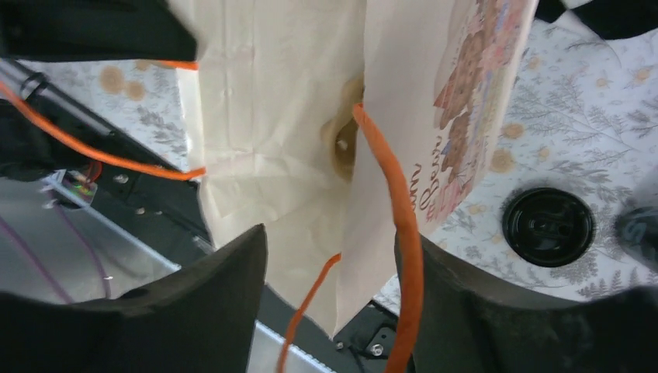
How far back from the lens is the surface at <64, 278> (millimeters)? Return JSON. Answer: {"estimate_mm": 536}
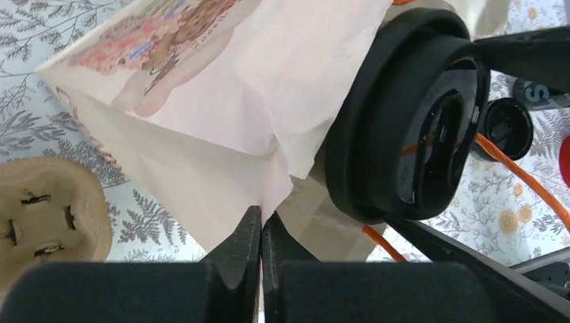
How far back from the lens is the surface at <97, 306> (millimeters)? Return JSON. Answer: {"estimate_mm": 30}
